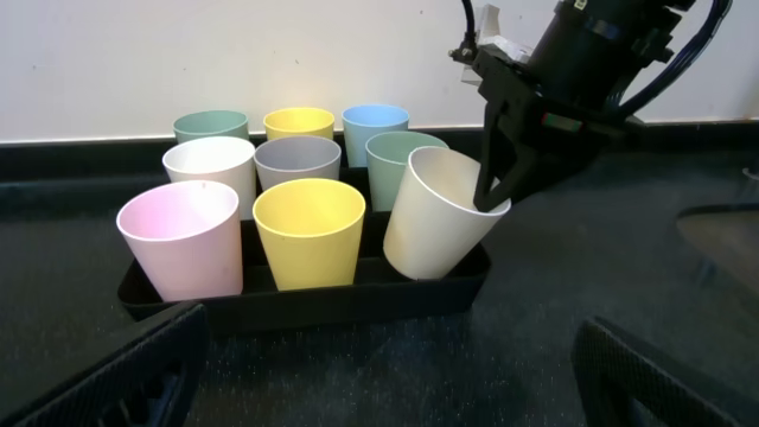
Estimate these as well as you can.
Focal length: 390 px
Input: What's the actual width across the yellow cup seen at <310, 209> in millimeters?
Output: ~64mm
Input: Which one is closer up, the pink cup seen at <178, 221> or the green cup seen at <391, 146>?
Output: The pink cup
